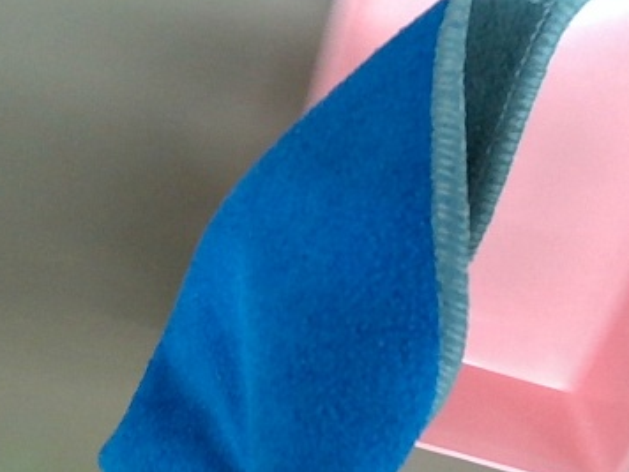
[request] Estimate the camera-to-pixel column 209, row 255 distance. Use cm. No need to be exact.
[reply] Roughly 17 cm from the viewpoint.
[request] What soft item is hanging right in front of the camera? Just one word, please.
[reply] Cloth
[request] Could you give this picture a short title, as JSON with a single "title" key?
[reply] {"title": "Blue Cloth Over a Pink Bin"}
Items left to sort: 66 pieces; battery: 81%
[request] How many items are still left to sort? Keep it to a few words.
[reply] 66 pieces
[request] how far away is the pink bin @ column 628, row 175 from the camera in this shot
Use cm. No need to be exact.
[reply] About 43 cm.
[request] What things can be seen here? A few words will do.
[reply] Blue cloth, pink bin, grey surface
